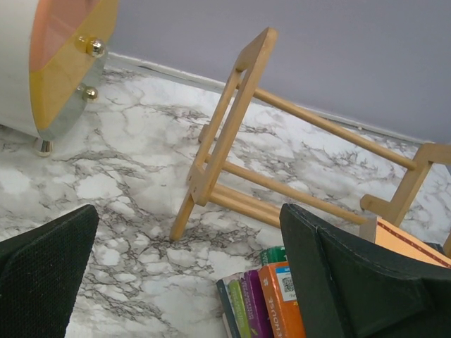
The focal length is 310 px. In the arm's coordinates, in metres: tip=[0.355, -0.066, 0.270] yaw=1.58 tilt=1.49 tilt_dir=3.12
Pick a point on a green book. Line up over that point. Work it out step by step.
Green book: pixel (234, 285)
Spot straight below the gripper: (114, 310)
Offset right in the picture ~ 0.115 m
Offset up in the picture ~ 0.020 m
Picture right, in the arm's axes = (cos(yaw), sin(yaw)) = (cos(1.58), sin(1.58)) = (-0.009, 1.000)
Picture up, in the arm's axes = (-sin(yaw), cos(yaw)) = (-1.000, -0.009)
Move = offset right * picture right + offset up * picture up = 0.115 * (-0.009, 1.000) + 0.020 * (-1.000, -0.009) = (-0.021, 0.115) m
Target = tip + move = (0.355, -0.066) + (-0.021, 0.115) = (0.334, 0.049) m
Distance to move = sqrt((-0.021)**2 + 0.115**2) = 0.117 m
Lined up already (within 0.02 m)? 0.117 >= 0.02, so no
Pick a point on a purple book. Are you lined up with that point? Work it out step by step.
Purple book: pixel (253, 306)
Spot straight below the gripper: (114, 310)
Offset right in the picture ~ 0.120 m
Offset up in the picture ~ -0.007 m
Picture right, in the arm's axes = (cos(yaw), sin(yaw)) = (cos(1.58), sin(1.58)) = (-0.009, 1.000)
Picture up, in the arm's axes = (-sin(yaw), cos(yaw)) = (-1.000, -0.009)
Move = offset right * picture right + offset up * picture up = 0.120 * (-0.009, 1.000) + (-0.007) * (-1.000, -0.009) = (0.006, 0.120) m
Target = tip + move = (0.355, -0.066) + (0.006, 0.120) = (0.361, 0.054) m
Distance to move = sqrt(0.006**2 + 0.120**2) = 0.120 m
Lined up (within 0.02 m)? 0.120 >= 0.02, so no
